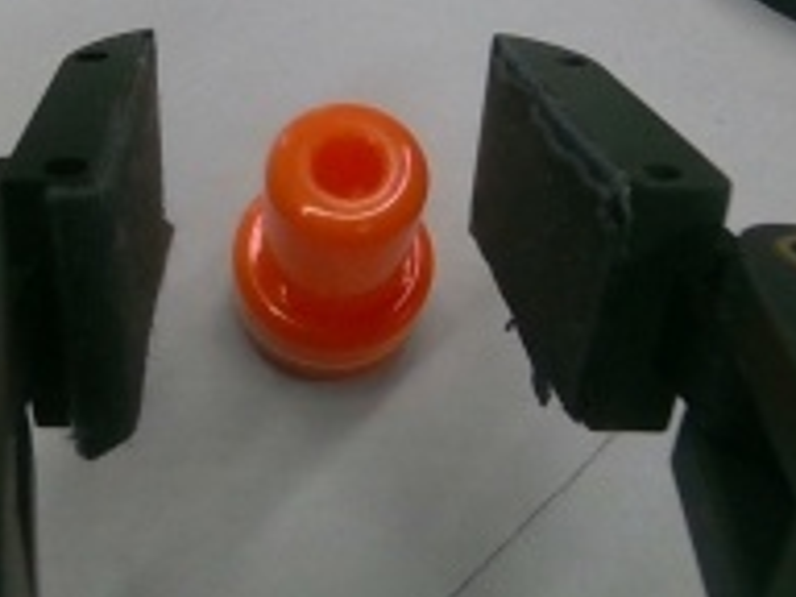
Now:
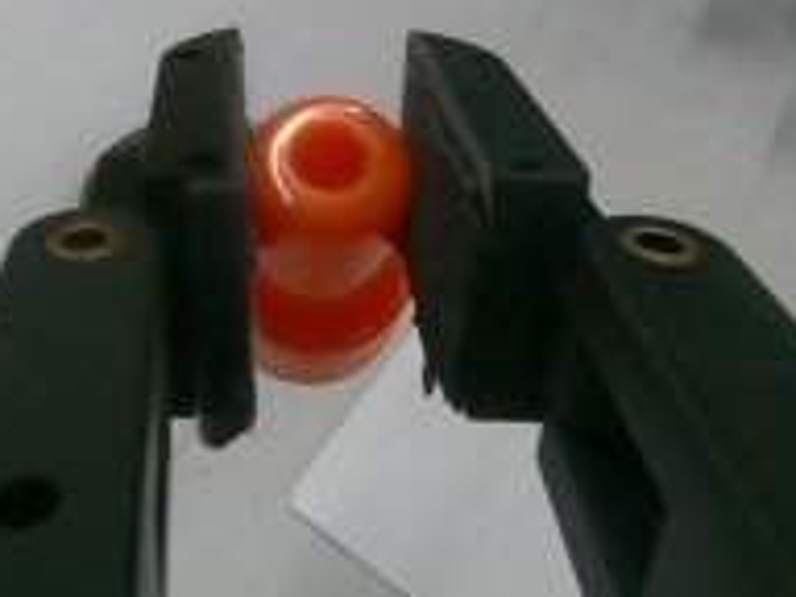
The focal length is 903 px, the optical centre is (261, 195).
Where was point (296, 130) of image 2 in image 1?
moved
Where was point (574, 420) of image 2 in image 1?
on the gripper
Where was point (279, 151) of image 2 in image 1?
moved
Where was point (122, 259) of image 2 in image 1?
on the gripper
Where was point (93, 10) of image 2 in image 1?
out of view
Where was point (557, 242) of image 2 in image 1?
on the gripper
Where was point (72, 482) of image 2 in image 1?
on the gripper
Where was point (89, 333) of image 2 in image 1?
on the gripper
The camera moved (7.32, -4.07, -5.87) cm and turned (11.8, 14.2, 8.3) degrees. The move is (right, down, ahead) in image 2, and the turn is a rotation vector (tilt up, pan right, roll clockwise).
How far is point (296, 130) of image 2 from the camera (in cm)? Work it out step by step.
Same point in image 1: it moved, so can't triangulate
Estimated depth ~ 10.4 cm
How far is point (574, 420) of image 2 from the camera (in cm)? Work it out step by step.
Same point in image 1: it moves with the camera, so can't triangulate
Estimated depth ~ 8.1 cm
